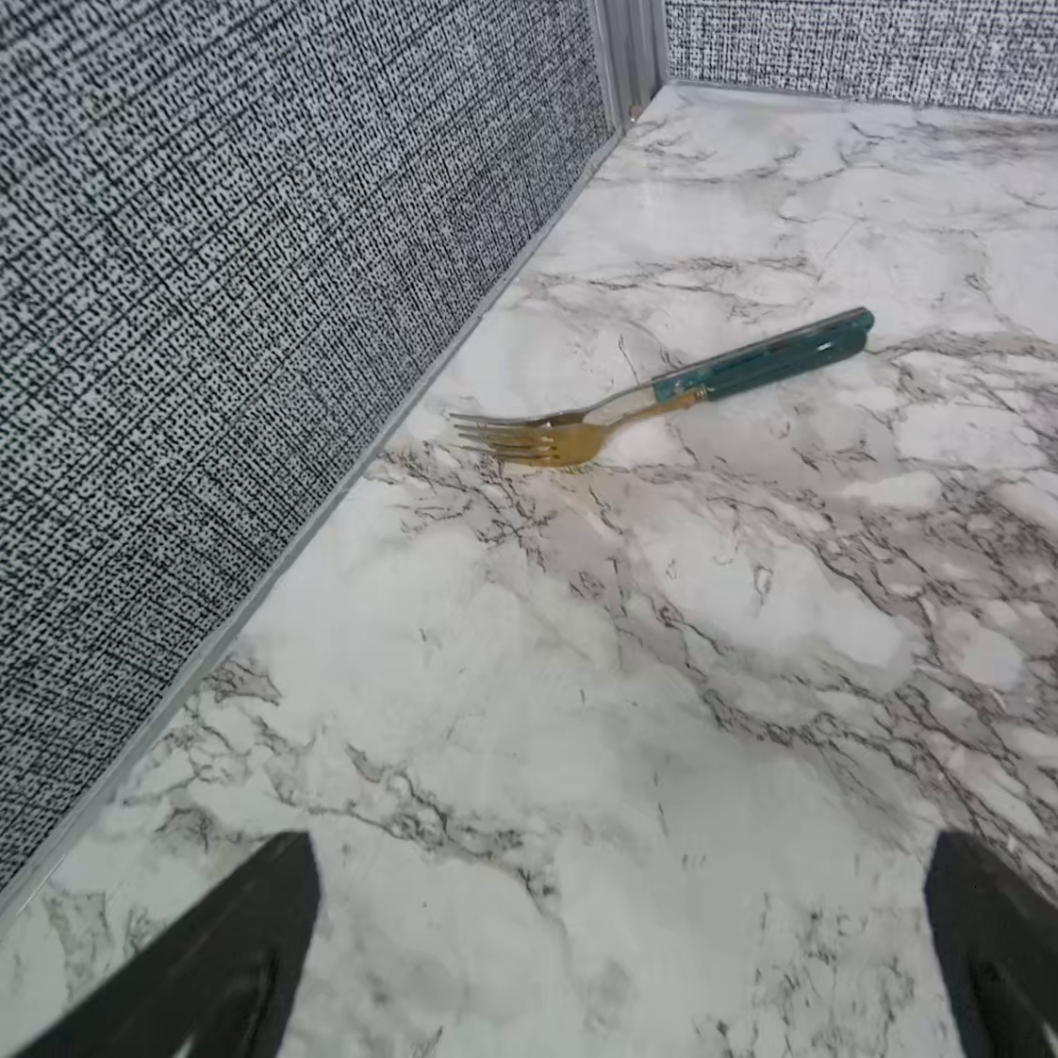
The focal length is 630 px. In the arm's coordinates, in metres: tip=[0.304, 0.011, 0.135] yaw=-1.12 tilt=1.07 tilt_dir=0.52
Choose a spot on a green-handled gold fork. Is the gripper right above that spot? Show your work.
Green-handled gold fork: pixel (663, 396)
Where the gripper would land: (659, 915)
Offset right in the picture ~ 0.011 m
Offset up in the picture ~ 0.196 m
Picture right, in the arm's axes = (cos(yaw), sin(yaw)) = (cos(-1.12), sin(-1.12)) = (0.436, -0.900)
Picture up, in the arm's axes = (-sin(yaw), cos(yaw)) = (0.900, 0.436)
Move = offset right * picture right + offset up * picture up = 0.011 * (0.436, -0.900) + 0.196 * (0.900, 0.436) = (0.181, 0.076) m
Target = tip + move = (0.304, 0.011) + (0.181, 0.076) = (0.485, 0.087) m
Length of the move = sqrt(0.181**2 + 0.076**2) = 0.196 m
Lined up (within 0.02 m)? 0.196 >= 0.02, so no
